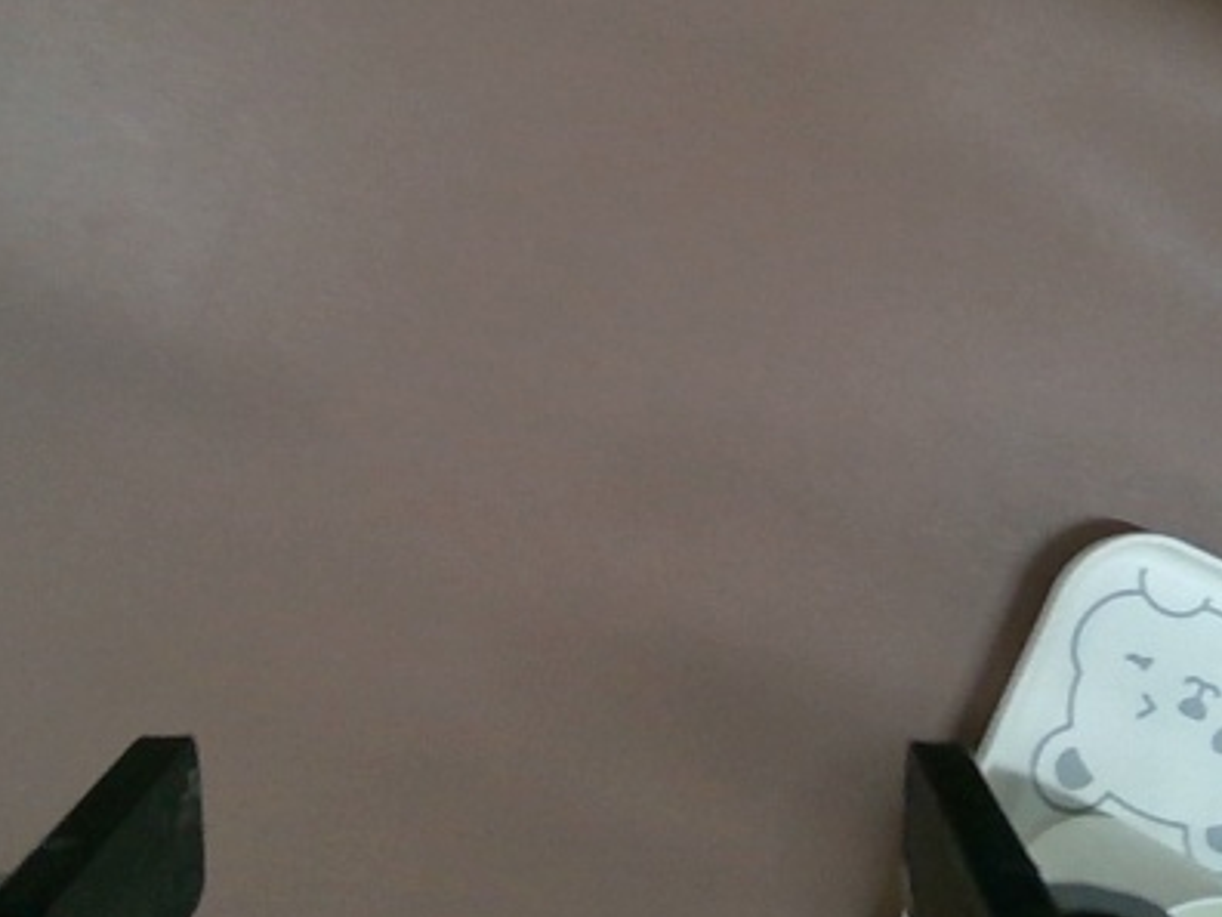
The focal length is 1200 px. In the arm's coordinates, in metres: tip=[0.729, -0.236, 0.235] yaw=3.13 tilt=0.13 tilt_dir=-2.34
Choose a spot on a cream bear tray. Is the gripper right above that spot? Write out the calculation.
Cream bear tray: at (1211, 748)
Spot straight below the gripper: (535, 542)
Error right in the image ≈ 0.237 m
Error up in the image ≈ -0.081 m
Image right, in the arm's axes = (cos(yaw), sin(yaw)) = (cos(3.13), sin(3.13)) = (-1.000, 0.012)
Image up, in the arm's axes = (-sin(yaw), cos(yaw)) = (-0.012, -1.000)
Move = error right × image right + error up × image up = 0.237 × (-1.000, 0.012) + (-0.081) × (-0.012, -1.000) = (-0.236, 0.084) m
Goal = tip + move = (0.729, -0.236) + (-0.236, 0.084) = (0.493, -0.152) m
Distance to move = √((-0.236)² + 0.084²) = 0.251 m
Lined up (within 0.02 m)? 0.251 ≥ 0.02, so no
